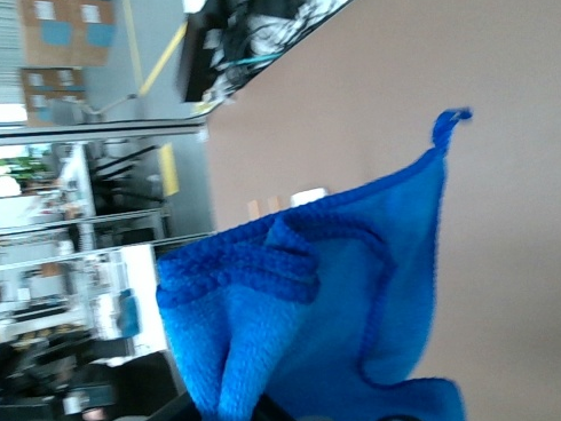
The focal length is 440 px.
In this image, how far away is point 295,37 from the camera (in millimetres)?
947

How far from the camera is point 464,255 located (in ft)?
2.15

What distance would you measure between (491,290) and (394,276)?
549 millimetres

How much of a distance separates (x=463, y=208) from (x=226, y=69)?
76.4cm

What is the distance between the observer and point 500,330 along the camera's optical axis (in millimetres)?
613

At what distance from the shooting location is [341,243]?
0.14 metres

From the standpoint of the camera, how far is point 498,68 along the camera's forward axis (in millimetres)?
586

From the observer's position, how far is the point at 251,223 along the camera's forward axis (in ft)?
0.42

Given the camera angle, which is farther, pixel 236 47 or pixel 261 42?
pixel 236 47

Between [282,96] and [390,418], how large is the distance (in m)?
0.97

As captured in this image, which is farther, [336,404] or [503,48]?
[503,48]

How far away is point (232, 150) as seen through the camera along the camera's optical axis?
127.5 centimetres

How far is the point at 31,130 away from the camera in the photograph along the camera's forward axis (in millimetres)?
1159

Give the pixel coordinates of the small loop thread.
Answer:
[450,125]

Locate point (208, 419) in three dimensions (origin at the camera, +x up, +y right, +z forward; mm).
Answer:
(-56, -19, 114)

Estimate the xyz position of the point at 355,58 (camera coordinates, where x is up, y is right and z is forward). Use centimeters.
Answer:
(26.8, 13.2, 80.7)

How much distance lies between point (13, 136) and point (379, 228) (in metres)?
1.25

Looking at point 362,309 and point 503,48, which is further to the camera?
point 503,48
